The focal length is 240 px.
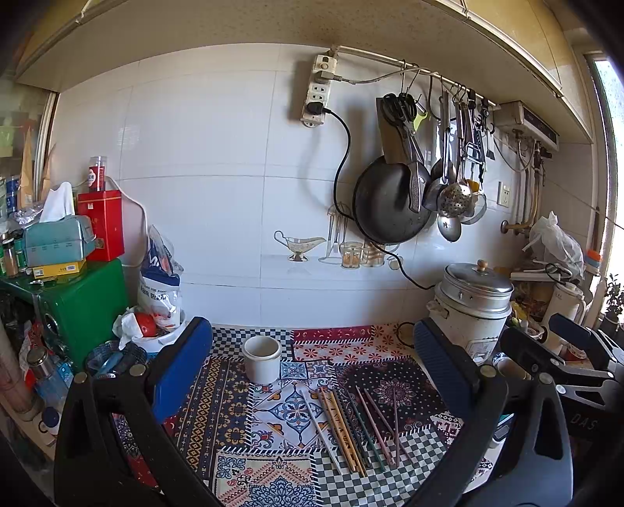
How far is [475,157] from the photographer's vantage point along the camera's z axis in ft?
1.642

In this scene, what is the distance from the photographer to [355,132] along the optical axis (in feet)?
1.832

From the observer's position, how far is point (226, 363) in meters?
0.549

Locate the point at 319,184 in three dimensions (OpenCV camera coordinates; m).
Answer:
(0.018, -0.168, 0.586)

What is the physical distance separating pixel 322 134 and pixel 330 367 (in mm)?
603

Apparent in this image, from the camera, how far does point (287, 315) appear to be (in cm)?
67.2

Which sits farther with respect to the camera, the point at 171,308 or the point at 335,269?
the point at 335,269

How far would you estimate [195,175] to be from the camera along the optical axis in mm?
537

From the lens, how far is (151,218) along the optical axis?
54.6 centimetres

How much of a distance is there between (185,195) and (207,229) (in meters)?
0.109

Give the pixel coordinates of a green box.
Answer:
(78, 304)

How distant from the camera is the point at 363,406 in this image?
1.476ft

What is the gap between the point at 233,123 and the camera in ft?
1.688

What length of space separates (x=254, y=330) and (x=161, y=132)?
61.7 centimetres

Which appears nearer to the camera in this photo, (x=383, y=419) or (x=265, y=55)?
(x=383, y=419)

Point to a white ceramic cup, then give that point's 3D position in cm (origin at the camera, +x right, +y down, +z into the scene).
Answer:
[262, 359], at (-10.7, 23.3, 47.1)

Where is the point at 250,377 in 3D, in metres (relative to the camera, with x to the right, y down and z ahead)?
(-0.145, 0.297, 0.496)

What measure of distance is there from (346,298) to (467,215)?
437mm
